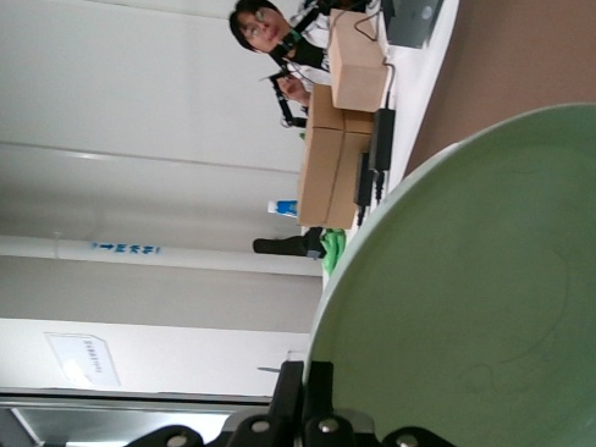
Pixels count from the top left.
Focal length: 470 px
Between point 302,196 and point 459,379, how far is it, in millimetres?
approximately 909 millimetres

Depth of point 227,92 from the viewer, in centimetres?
approximately 268 centimetres

